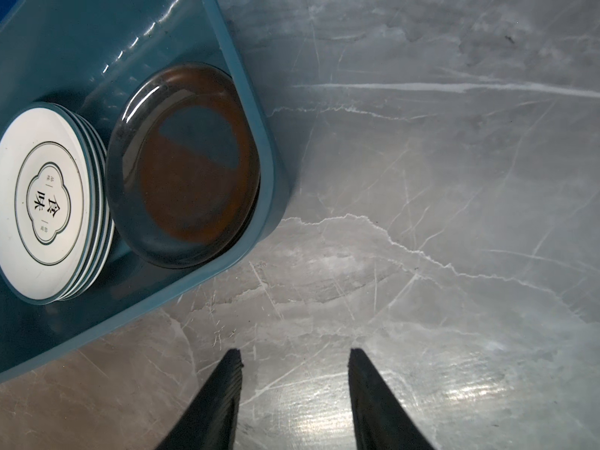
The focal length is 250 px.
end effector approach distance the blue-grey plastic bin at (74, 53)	219mm.
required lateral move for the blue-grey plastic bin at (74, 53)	Left.
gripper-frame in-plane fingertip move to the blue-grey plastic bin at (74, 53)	Left by 205mm; up by 110mm.
